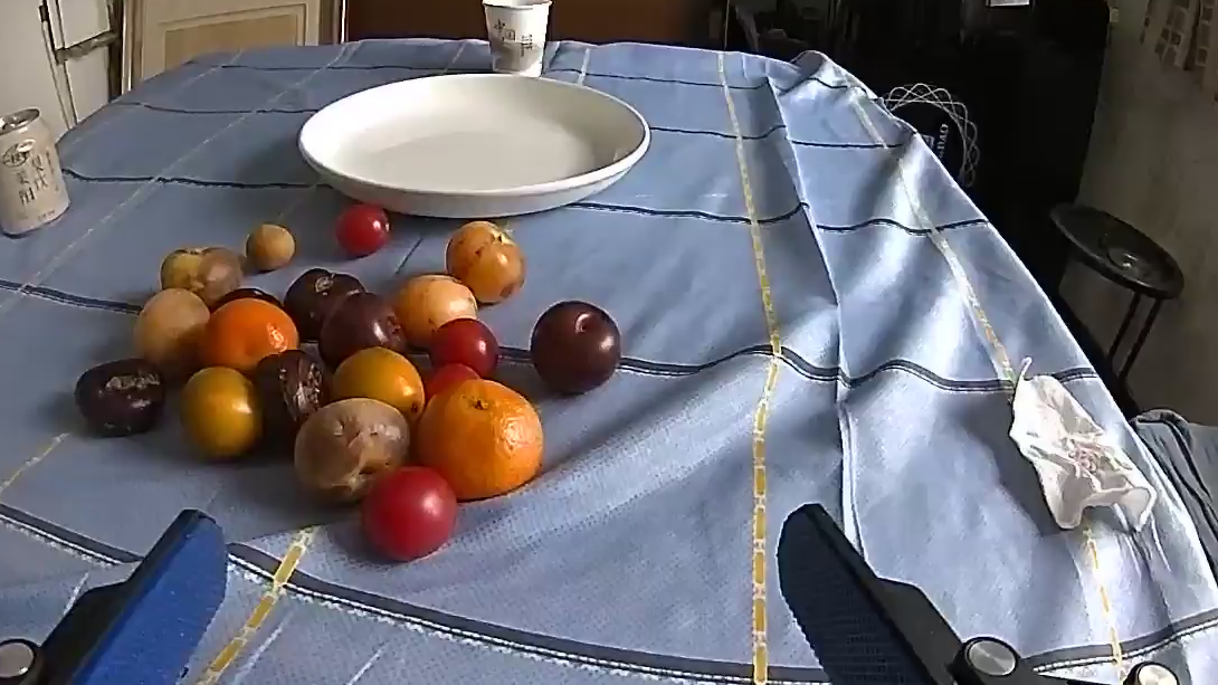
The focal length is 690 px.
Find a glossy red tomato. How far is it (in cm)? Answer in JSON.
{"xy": [411, 509], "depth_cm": 21.9}
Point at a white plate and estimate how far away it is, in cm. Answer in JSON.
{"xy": [455, 145], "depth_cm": 53.9}
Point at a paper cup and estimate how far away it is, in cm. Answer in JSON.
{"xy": [516, 20], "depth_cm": 67.1}
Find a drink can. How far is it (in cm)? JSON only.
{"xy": [20, 161], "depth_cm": 42.4}
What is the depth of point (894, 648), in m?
0.069
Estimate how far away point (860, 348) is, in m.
0.327
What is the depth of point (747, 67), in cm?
74.2
